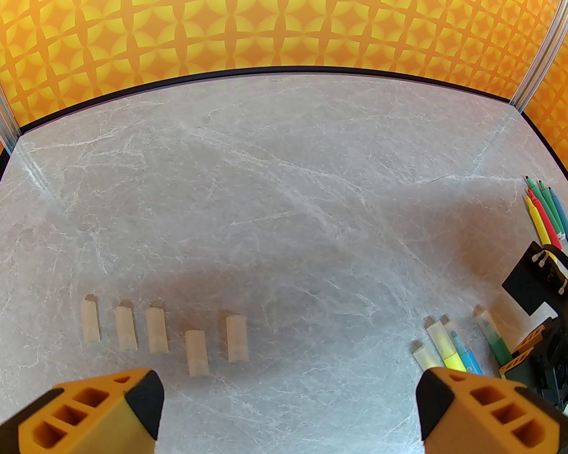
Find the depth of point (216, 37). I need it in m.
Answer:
approximately 0.363 m
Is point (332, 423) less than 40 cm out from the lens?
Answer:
yes
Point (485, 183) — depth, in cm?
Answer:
approximately 34.6 cm
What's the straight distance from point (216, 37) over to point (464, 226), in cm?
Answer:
approximately 43.4 cm
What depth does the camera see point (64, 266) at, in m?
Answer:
approximately 0.233 m
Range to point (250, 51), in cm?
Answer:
approximately 40.2 cm
